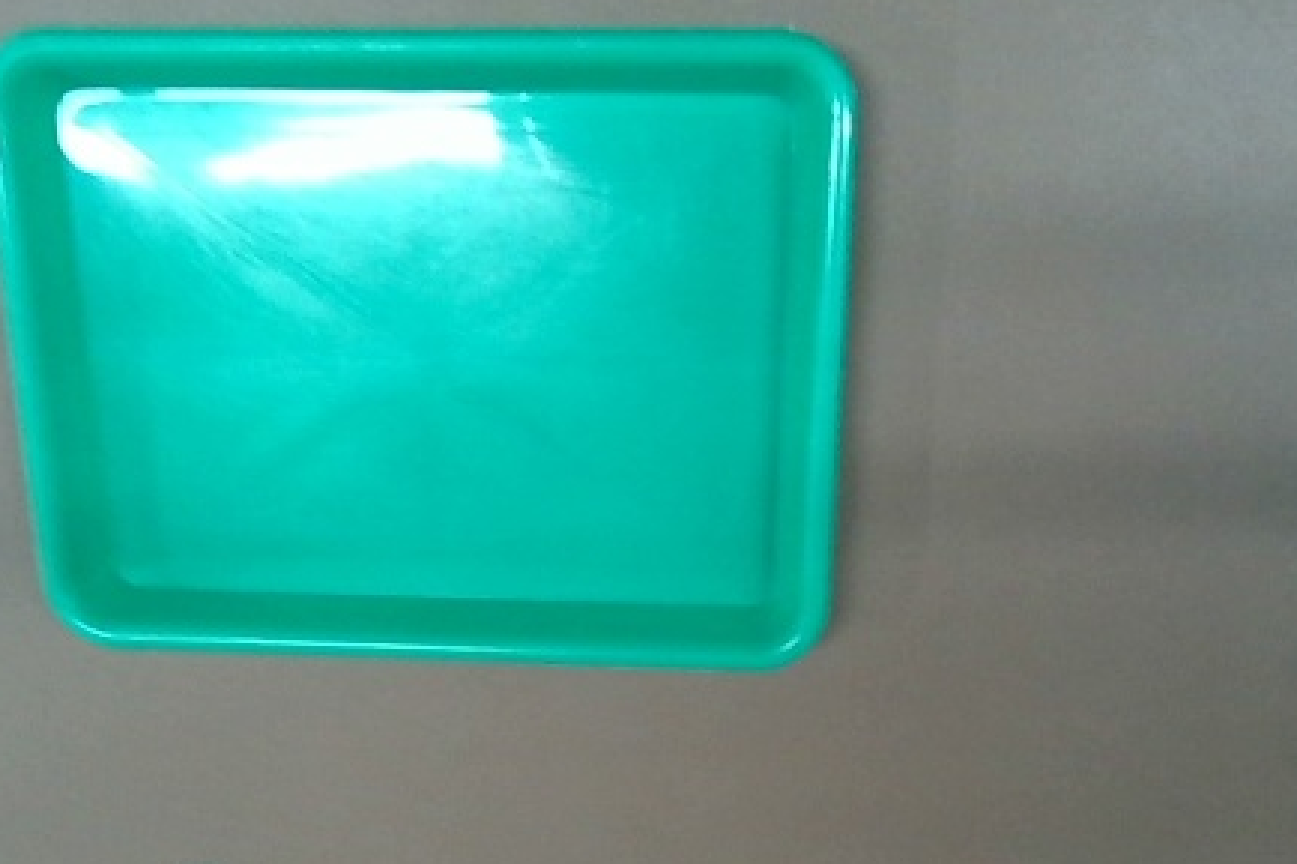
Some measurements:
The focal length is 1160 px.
With the gripper opened to 10 cm, will the green tray fit between the fingers? Answer: no
What is the depth value of the green tray? Answer: Around 48.4 cm.
